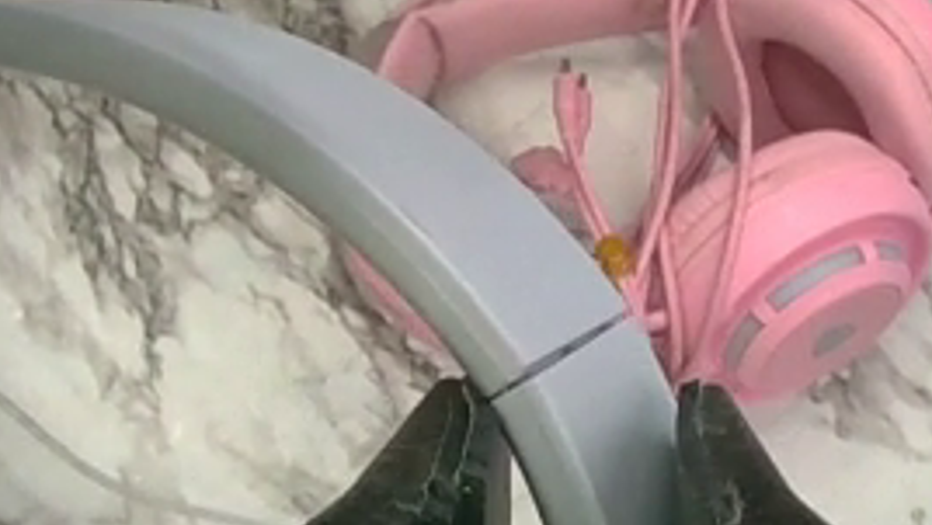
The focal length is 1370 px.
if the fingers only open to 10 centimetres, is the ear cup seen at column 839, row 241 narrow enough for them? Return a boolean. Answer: true
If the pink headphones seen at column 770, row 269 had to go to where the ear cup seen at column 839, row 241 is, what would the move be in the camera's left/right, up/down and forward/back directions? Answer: right: 2.2 centimetres, up: 0.8 centimetres and forward: 0.8 centimetres
